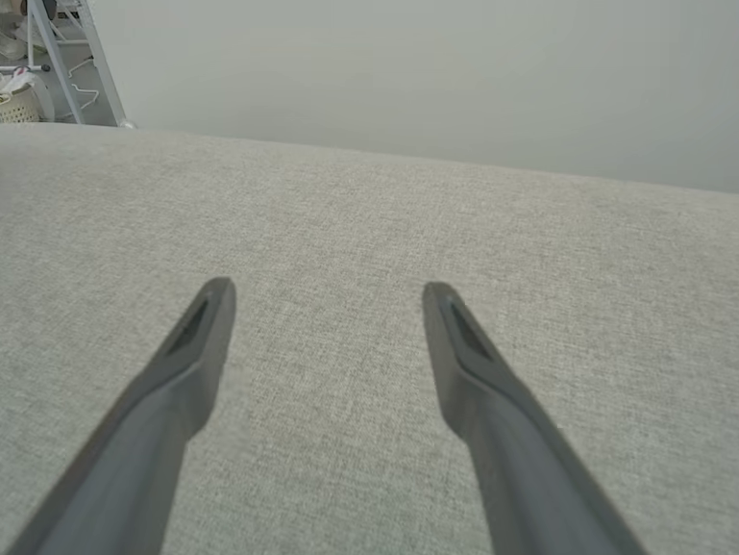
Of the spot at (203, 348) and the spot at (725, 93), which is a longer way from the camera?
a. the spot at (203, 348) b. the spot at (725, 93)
b.
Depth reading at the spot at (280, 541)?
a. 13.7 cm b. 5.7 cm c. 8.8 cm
a.
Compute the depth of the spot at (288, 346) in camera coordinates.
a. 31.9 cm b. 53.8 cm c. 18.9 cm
c.
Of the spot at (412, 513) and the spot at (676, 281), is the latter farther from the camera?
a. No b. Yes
b.
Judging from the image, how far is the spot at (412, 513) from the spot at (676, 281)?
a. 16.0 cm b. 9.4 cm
a.
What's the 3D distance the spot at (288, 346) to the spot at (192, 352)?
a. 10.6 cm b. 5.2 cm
a.
